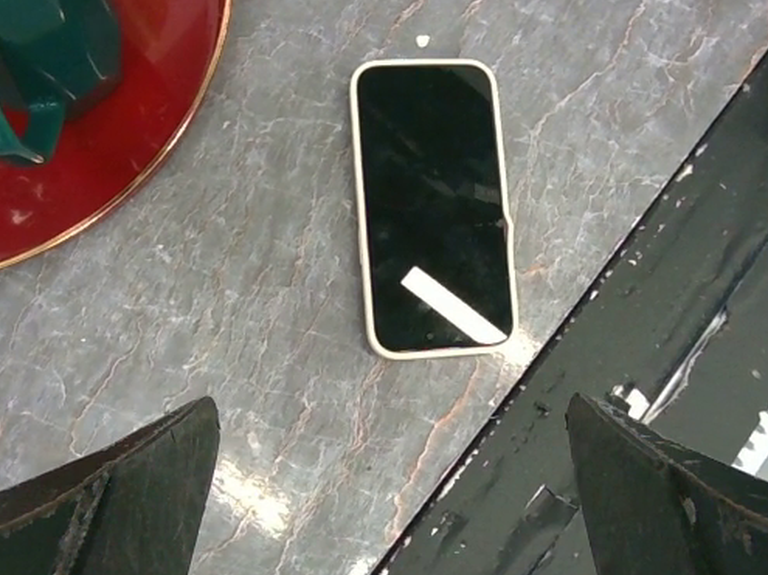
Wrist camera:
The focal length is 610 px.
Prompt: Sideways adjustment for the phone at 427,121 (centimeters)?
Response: It comes to 1.6 cm to the right.

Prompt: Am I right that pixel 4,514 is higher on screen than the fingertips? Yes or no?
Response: No.

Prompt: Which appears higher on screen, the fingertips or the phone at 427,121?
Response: The phone at 427,121 is higher in the camera image.

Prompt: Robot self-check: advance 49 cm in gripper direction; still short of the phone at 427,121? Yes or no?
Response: No

